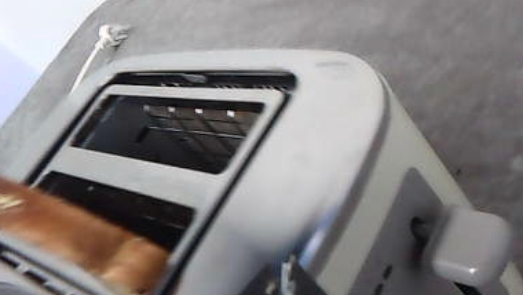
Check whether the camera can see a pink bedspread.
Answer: no
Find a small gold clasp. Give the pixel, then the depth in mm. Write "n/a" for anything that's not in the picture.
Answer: n/a
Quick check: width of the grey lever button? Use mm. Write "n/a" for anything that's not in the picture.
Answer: 28 mm
